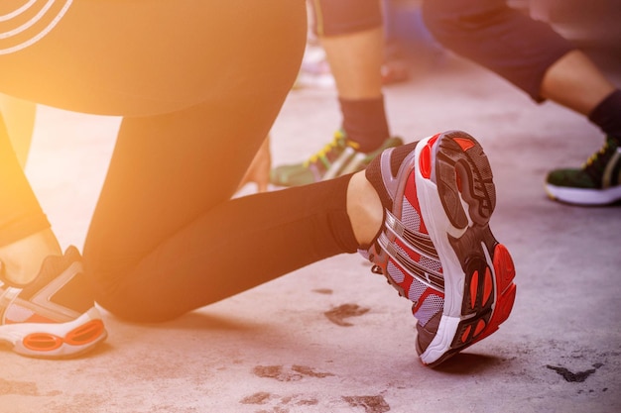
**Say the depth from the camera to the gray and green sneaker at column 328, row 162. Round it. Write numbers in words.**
eight feet

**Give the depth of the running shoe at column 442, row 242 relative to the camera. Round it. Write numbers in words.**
five feet

